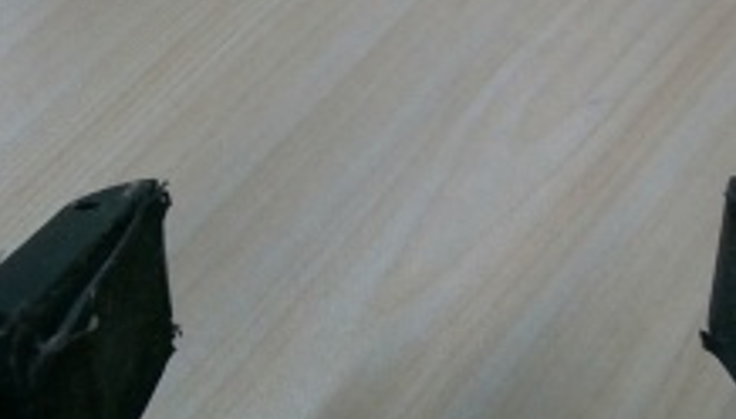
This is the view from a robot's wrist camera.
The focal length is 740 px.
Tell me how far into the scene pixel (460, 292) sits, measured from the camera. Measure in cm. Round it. 14 cm
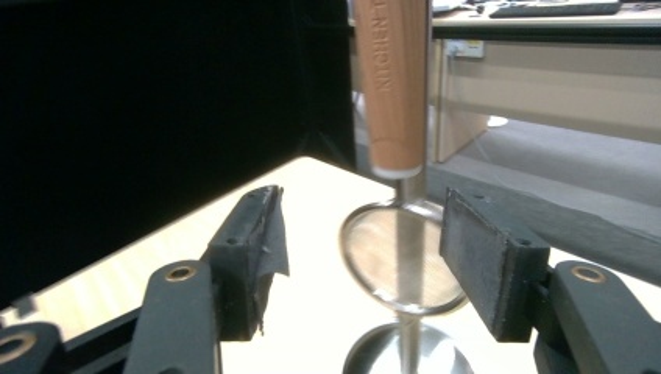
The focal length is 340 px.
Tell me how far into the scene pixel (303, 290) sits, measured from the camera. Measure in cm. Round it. 44 cm
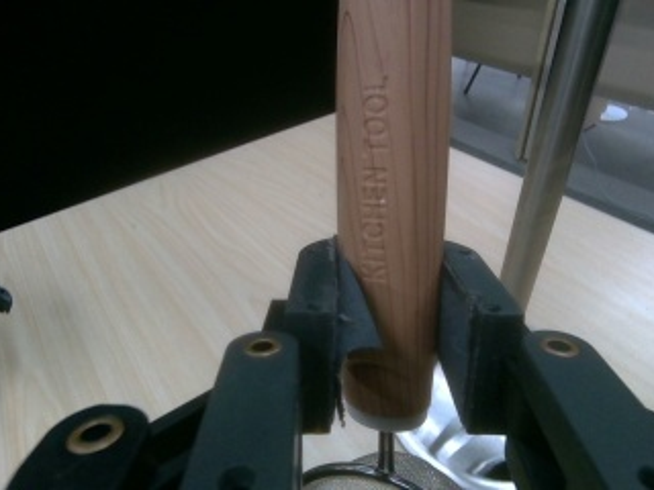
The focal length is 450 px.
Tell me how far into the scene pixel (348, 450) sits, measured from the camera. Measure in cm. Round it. 29 cm
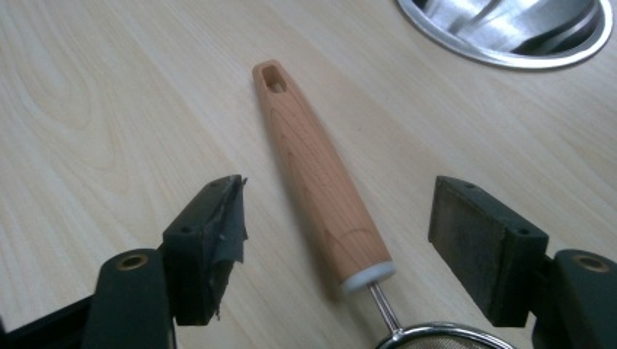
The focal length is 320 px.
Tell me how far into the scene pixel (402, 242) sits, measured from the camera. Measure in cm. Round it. 14 cm
